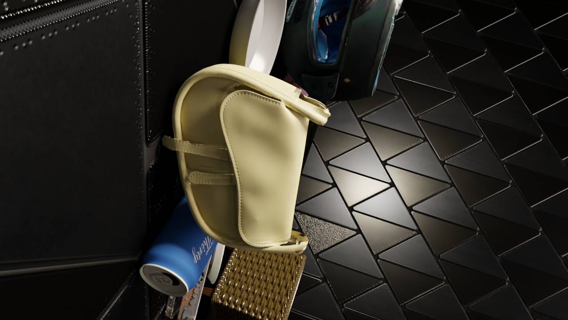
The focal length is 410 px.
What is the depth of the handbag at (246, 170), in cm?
51.2
